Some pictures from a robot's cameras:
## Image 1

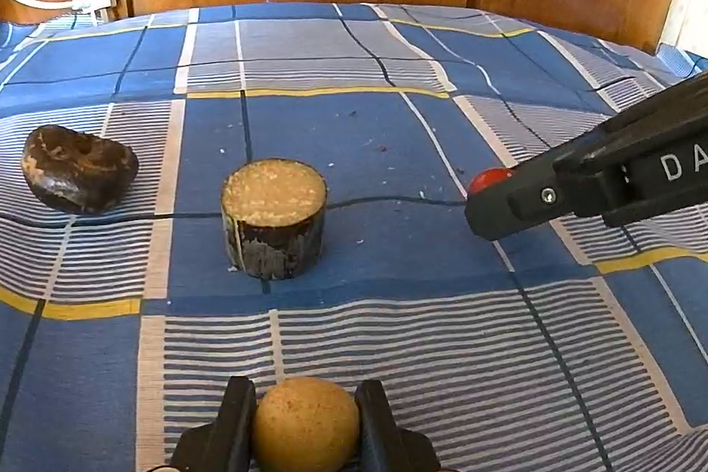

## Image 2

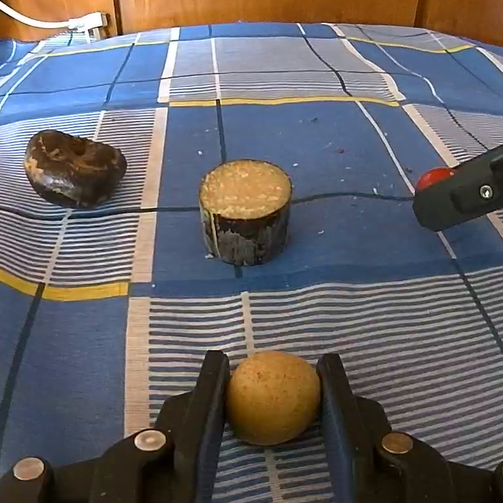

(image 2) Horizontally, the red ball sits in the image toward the right.
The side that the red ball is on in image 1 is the right.
